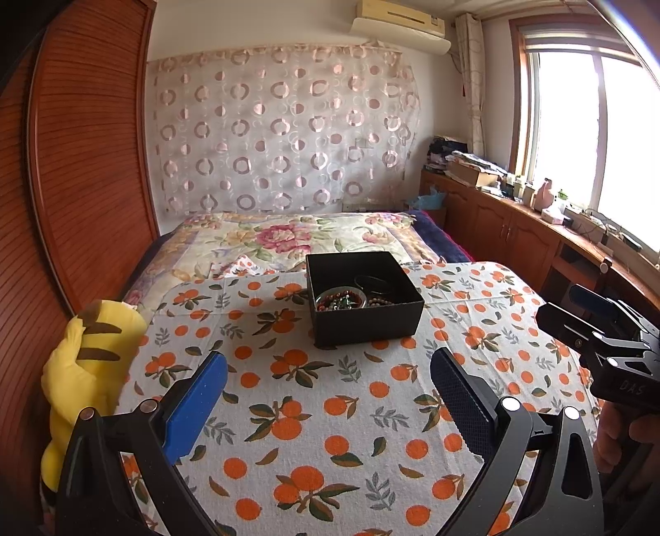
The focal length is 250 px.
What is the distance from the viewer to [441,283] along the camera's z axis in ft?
1.343

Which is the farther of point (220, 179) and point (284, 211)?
point (284, 211)

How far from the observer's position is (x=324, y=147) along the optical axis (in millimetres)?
1890

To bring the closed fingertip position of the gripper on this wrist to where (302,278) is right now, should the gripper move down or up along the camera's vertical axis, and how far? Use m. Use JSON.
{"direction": "up", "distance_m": 0.038}

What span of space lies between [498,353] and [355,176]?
6.730 ft

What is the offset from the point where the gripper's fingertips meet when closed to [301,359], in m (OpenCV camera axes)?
(-0.031, 0.053, 0.144)

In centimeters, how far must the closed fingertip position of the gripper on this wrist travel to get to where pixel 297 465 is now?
13.1

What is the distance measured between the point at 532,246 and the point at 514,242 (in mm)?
152

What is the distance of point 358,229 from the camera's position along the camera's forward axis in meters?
1.289

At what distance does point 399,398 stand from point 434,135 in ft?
7.980

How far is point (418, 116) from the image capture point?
5.972 feet

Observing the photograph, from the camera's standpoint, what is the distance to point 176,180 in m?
1.754

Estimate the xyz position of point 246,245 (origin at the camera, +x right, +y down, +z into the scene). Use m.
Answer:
(-0.387, -0.163, 1.123)

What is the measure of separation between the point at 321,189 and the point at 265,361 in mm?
2018

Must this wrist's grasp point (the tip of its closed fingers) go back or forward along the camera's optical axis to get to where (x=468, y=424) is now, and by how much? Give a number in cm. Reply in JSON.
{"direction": "back", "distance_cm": 6.1}

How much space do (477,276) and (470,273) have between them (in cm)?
1.6

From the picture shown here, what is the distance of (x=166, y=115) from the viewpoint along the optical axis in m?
1.423

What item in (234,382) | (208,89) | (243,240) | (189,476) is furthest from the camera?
(208,89)

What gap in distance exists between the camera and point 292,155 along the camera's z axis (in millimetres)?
1882

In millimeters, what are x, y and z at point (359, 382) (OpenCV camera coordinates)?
(30, 106, 249)

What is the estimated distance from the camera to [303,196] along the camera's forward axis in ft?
6.859

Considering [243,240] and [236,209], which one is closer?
[243,240]

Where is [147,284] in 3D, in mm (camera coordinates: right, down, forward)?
(-622, 14, 704)

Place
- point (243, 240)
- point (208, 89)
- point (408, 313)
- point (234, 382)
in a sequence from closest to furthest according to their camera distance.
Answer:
point (234, 382) → point (408, 313) → point (243, 240) → point (208, 89)

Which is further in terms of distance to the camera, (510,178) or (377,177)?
(377,177)

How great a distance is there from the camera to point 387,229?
131.1 centimetres

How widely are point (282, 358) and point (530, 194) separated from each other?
186.2 cm
